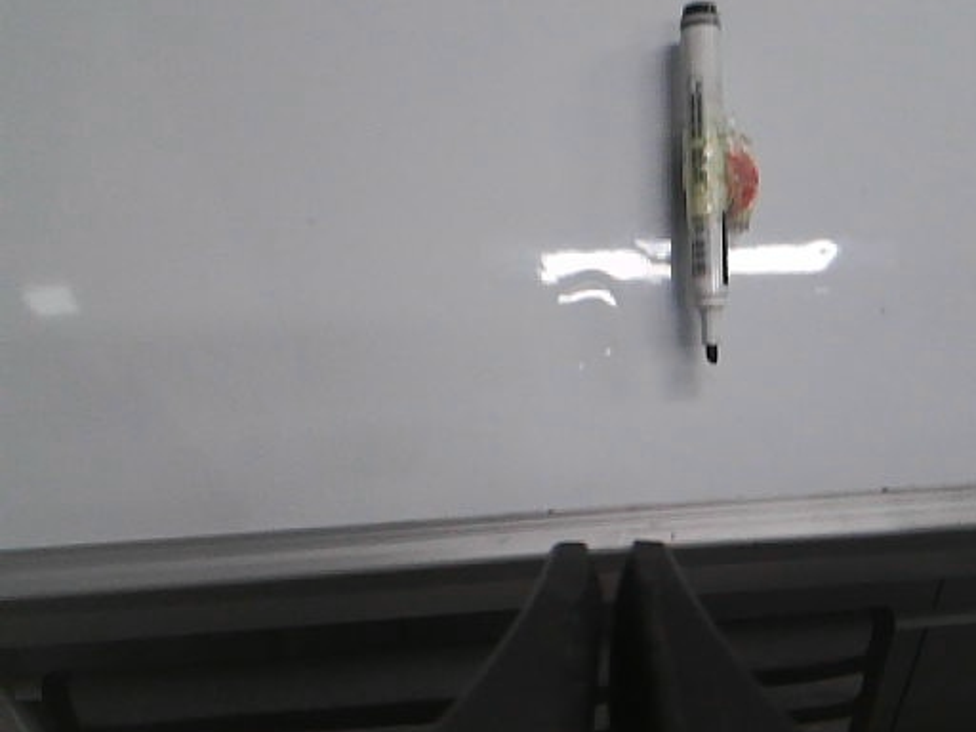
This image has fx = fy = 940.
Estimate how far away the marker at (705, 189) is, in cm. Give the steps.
True size ~ 13.4 cm
Opposite edges: (700, 2), (710, 360)
Apparent size = sqrt((710 - 700)**2 + (360 - 2)**2) = 358 px
Depth = focal length * true size / apparent size = 940 * 13.4 / 358 = 35.2 cm
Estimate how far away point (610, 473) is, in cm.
37.4
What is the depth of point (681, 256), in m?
0.38
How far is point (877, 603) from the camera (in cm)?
47.2
